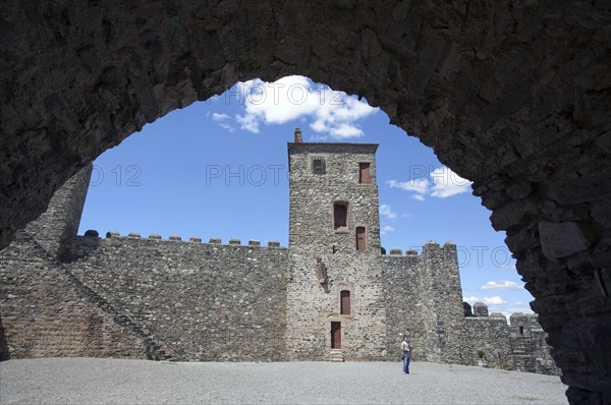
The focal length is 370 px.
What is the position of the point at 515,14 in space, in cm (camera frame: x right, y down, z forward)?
(112, -100, 197)

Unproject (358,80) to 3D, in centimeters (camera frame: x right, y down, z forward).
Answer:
(46, -105, 319)

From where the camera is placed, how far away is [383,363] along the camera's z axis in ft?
52.3

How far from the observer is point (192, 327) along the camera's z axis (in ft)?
54.1

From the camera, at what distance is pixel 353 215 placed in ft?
64.4

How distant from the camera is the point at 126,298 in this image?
16.2 m

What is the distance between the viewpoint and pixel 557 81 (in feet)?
6.85

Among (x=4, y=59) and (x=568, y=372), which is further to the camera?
(x=568, y=372)

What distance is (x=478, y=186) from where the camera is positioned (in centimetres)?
309

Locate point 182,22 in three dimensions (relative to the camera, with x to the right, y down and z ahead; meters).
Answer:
(-0.84, -1.23, 2.53)

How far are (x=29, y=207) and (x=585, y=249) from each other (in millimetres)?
3802

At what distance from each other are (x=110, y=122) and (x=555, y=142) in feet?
10.1

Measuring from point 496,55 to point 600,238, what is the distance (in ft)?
4.33

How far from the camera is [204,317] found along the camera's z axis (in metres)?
16.8

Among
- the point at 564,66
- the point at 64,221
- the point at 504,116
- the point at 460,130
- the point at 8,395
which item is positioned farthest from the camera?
the point at 64,221

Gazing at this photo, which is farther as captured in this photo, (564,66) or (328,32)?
(328,32)

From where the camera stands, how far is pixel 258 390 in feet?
26.5

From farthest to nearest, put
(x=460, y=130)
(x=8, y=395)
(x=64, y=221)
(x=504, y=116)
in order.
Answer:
(x=64, y=221)
(x=8, y=395)
(x=460, y=130)
(x=504, y=116)

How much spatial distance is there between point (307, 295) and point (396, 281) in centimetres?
457

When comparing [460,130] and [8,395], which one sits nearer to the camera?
[460,130]

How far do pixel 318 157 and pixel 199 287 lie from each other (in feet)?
30.6

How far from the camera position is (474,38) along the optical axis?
223cm

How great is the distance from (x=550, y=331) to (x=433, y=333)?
1531cm
